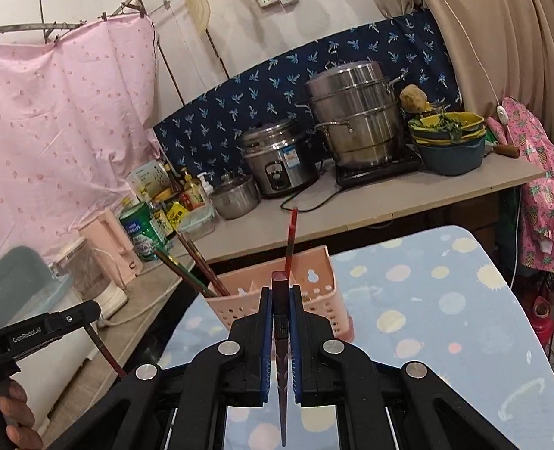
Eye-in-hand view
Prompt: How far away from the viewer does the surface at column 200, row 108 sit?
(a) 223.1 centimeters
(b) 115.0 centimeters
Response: b

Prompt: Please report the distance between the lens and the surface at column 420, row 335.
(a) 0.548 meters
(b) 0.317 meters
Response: b

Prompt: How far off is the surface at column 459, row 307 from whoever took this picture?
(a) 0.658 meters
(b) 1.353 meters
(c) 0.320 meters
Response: c

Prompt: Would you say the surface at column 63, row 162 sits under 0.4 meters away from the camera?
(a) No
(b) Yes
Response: a

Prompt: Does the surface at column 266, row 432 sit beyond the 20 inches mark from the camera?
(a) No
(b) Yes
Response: a

